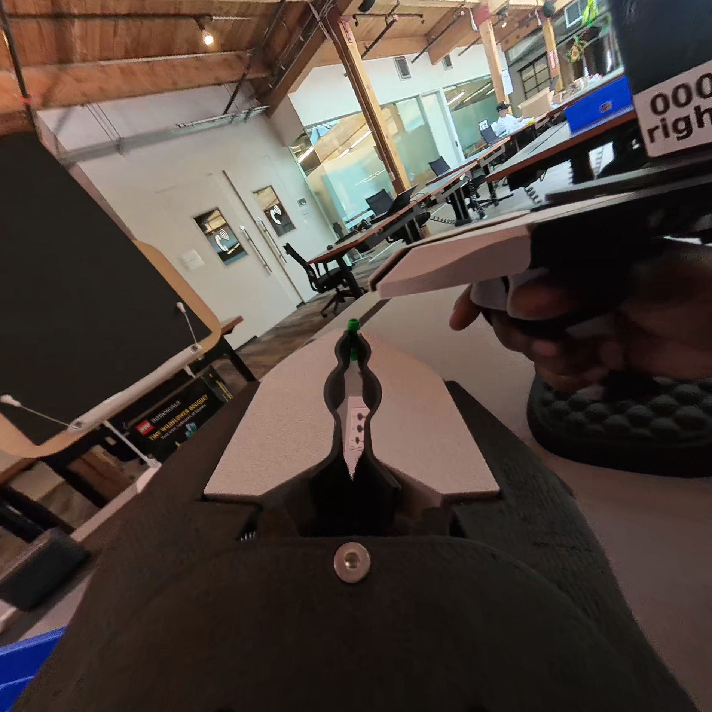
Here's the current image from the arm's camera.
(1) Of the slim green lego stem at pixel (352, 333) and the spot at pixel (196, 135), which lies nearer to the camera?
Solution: The slim green lego stem at pixel (352, 333)
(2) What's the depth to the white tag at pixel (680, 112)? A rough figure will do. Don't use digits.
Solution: Thirteen centimetres
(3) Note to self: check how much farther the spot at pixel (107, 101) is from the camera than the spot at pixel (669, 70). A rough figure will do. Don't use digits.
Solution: Three hundred forty-two centimetres
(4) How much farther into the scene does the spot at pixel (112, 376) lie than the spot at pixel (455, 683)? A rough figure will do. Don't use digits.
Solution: Forty-three centimetres
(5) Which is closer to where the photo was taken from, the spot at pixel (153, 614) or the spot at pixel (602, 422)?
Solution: The spot at pixel (153, 614)
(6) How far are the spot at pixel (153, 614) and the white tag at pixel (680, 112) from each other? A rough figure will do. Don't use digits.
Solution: Twenty-three centimetres
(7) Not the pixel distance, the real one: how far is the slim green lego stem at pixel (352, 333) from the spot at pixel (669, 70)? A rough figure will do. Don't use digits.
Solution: Seventeen centimetres
